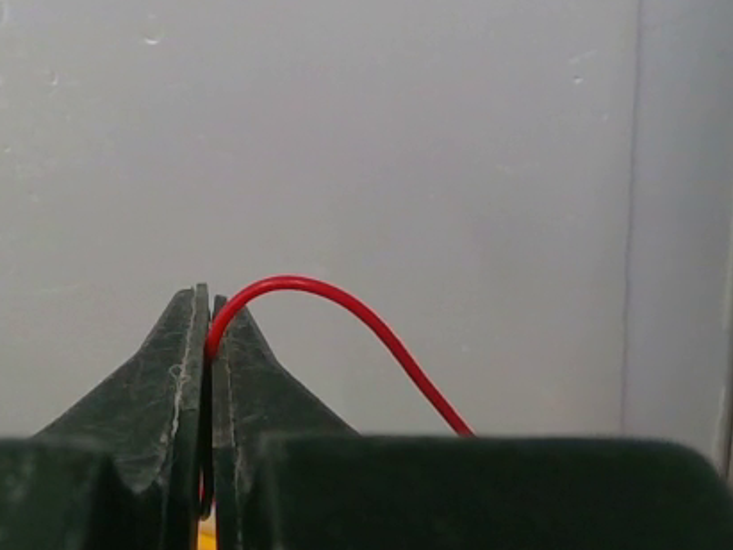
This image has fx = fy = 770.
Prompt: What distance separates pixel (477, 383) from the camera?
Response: Estimated at 44.1 centimetres.

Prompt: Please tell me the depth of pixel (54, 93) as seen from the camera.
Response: Somewhere near 34.4 centimetres.

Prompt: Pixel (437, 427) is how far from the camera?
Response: It's roughly 47.0 centimetres from the lens.

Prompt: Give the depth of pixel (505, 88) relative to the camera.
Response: I'd say 31.8 centimetres.

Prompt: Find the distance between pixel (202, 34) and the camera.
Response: It's about 31.5 centimetres away.

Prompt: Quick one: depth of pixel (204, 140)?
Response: It's about 35.2 centimetres away.

